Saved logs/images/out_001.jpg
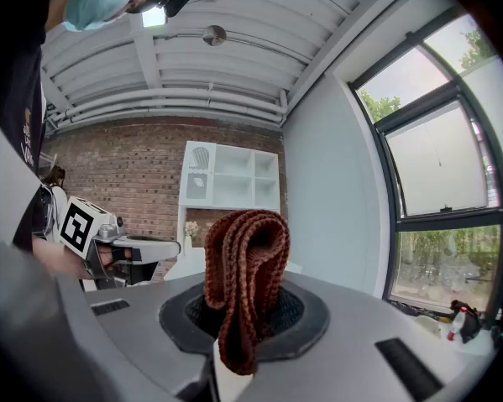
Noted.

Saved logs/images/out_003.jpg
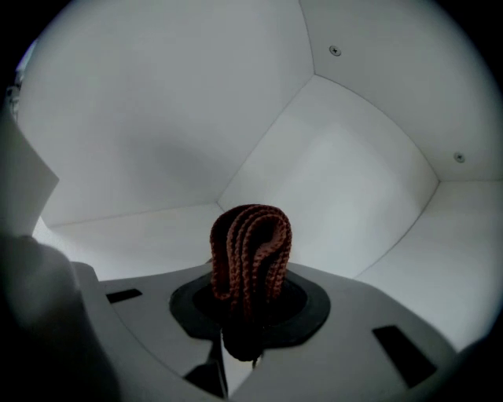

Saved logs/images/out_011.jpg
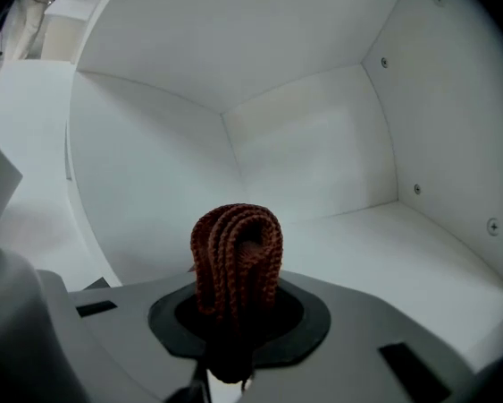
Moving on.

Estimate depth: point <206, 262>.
About 0.07 meters
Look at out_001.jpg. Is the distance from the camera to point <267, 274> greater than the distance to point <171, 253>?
No
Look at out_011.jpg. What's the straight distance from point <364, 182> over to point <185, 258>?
About 0.31 meters
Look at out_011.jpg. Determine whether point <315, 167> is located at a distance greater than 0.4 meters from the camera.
No
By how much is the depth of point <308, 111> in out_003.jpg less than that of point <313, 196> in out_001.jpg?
1.17 meters
